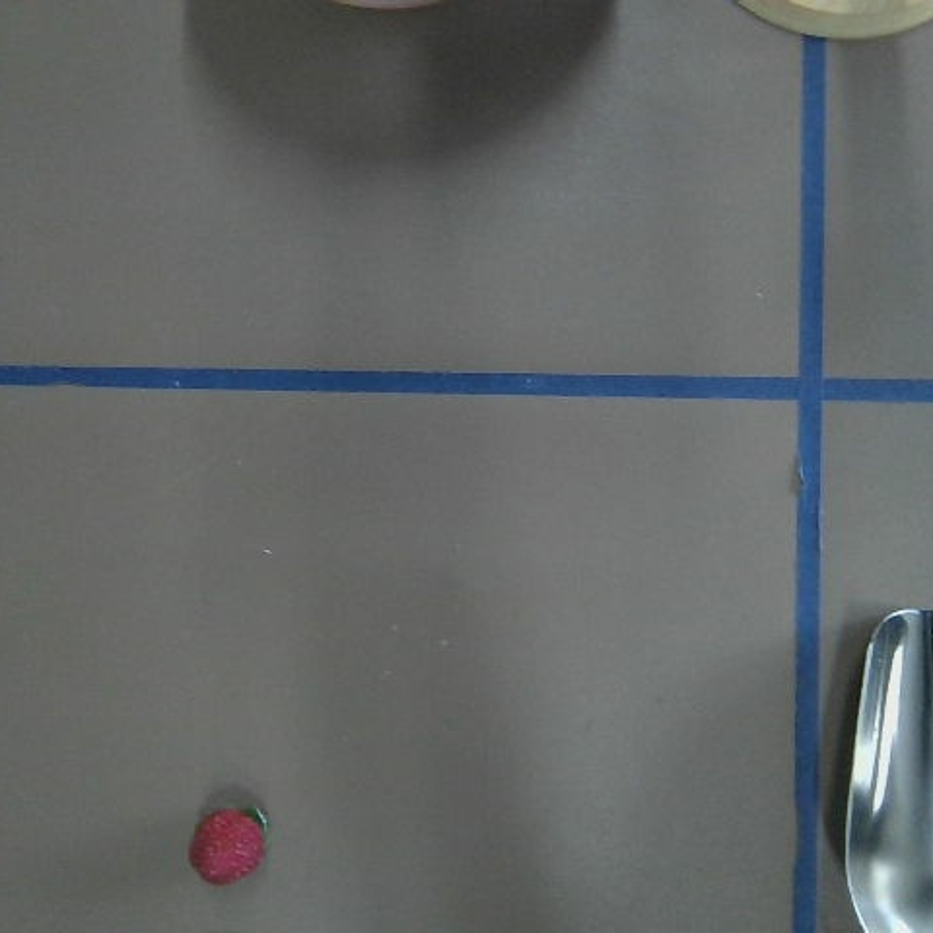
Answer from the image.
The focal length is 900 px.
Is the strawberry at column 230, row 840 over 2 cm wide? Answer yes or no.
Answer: yes
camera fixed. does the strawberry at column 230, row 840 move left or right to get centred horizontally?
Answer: right
